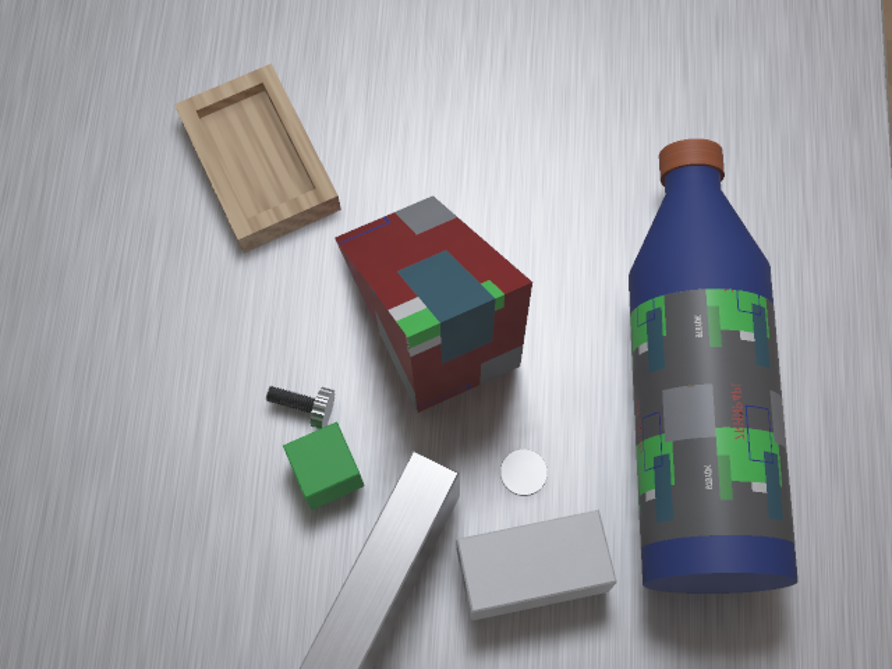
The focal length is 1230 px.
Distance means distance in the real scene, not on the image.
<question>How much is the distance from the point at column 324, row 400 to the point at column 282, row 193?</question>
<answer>Around 11.3 cm</answer>
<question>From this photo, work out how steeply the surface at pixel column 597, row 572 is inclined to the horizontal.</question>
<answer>Around 0 degrees</answer>
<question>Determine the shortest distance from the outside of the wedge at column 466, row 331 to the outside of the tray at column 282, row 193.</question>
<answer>Around 1.2 cm</answer>
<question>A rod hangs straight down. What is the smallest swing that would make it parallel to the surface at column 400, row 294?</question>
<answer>Around 42 degrees</answer>
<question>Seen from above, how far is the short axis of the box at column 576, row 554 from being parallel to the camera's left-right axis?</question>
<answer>Around 80 degrees</answer>
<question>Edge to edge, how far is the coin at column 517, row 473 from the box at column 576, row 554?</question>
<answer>Around 1.8 cm</answer>
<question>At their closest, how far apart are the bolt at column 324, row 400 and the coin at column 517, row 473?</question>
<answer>Around 8.4 cm</answer>
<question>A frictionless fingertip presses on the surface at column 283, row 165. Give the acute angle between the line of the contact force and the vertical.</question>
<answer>Around 0 degrees</answer>
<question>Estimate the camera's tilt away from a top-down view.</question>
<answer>Around 19 degrees</answer>
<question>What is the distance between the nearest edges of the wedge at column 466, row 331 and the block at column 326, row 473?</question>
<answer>Around 3.6 cm</answer>
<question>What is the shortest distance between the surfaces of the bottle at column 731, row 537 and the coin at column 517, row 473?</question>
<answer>Around 4.4 cm</answer>
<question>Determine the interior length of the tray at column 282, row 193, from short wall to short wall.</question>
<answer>Around 6.6 cm</answer>
